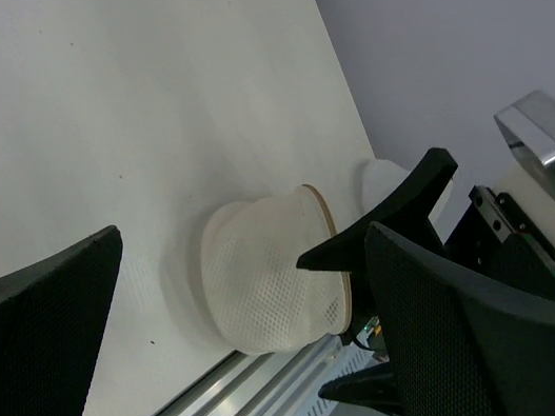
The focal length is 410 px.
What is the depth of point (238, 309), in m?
0.388
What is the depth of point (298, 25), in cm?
73.8
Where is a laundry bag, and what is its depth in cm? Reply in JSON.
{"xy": [264, 278], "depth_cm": 39.3}
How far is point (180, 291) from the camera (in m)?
0.406
